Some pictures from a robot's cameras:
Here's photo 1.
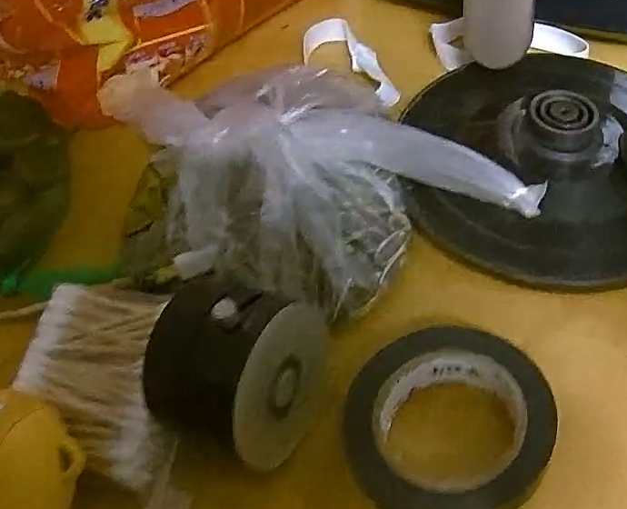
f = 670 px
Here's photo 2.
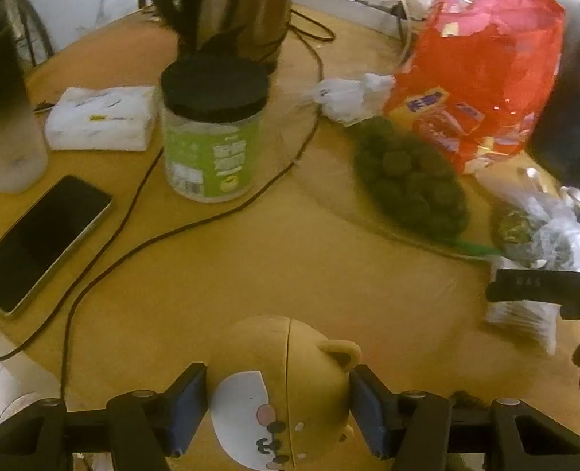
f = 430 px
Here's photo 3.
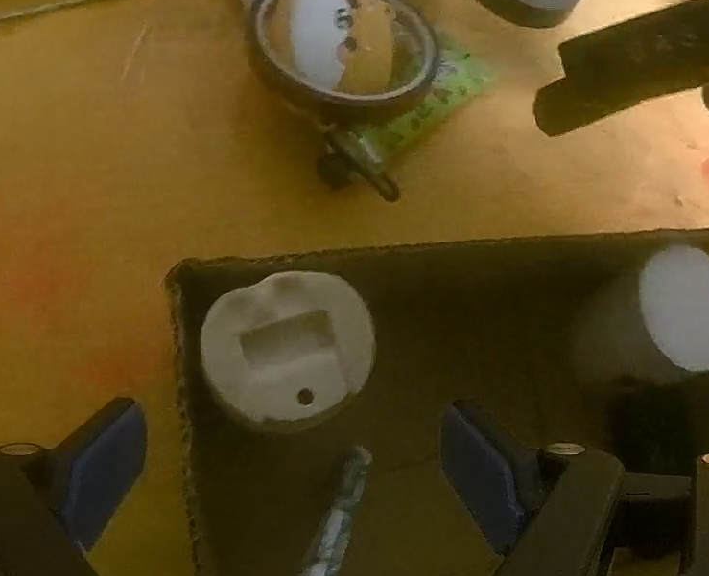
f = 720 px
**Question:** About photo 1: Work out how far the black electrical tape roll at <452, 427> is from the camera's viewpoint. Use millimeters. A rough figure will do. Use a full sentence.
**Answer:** The distance between the camera and the black electrical tape roll at <452, 427> comes out to 234 millimetres.

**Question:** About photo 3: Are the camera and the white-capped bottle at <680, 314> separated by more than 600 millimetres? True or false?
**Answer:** False.

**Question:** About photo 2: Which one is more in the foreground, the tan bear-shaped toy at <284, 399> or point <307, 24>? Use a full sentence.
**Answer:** Of the two, the tan bear-shaped toy at <284, 399> and point <307, 24>, the one nearest the camera is the tan bear-shaped toy at <284, 399>.

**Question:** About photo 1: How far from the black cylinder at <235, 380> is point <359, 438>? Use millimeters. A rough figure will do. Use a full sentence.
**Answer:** Between point <359, 438> and the black cylinder at <235, 380>, the distance is 50 millimetres.

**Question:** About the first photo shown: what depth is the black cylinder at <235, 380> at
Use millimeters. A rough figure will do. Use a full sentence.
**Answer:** In camera coordinates, the black cylinder at <235, 380> has a depth of 200 millimetres.

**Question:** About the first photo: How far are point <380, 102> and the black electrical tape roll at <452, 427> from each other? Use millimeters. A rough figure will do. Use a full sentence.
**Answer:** The direct distance between point <380, 102> and the black electrical tape roll at <452, 427> works out to 146 millimetres.

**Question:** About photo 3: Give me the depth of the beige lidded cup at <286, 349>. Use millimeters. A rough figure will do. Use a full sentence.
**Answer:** The beige lidded cup at <286, 349> is at a depth of 201 millimetres.

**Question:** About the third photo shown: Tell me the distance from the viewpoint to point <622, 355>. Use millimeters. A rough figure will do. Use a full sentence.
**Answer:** Measured from the camera, point <622, 355> is 267 millimetres away.

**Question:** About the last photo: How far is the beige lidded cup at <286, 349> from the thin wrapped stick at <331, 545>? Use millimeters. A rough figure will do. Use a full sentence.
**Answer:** The segment joining the beige lidded cup at <286, 349> and the thin wrapped stick at <331, 545> has a length of 67 millimetres.

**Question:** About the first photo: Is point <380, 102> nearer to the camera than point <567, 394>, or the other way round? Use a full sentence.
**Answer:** In the comparison between point <567, 394> and point <380, 102>, the closer to the camera is point <567, 394>.

